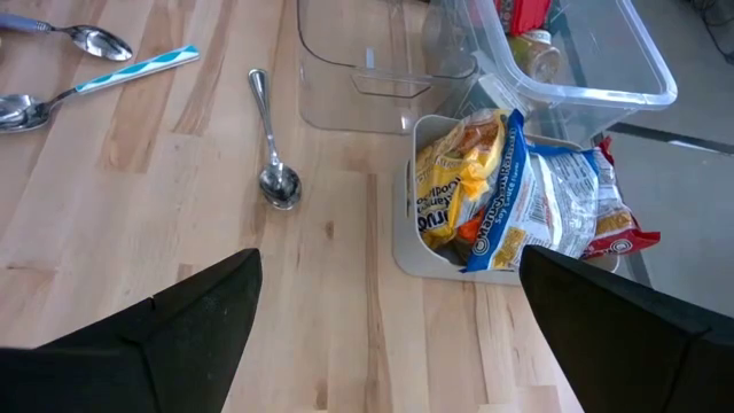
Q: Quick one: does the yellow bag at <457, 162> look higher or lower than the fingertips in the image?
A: higher
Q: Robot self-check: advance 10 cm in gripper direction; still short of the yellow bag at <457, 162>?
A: yes
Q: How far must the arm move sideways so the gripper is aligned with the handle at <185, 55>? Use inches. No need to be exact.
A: left 8 in
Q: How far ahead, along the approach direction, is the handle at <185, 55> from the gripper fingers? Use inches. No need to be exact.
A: 13 in
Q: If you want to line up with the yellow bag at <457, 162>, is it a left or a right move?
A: right
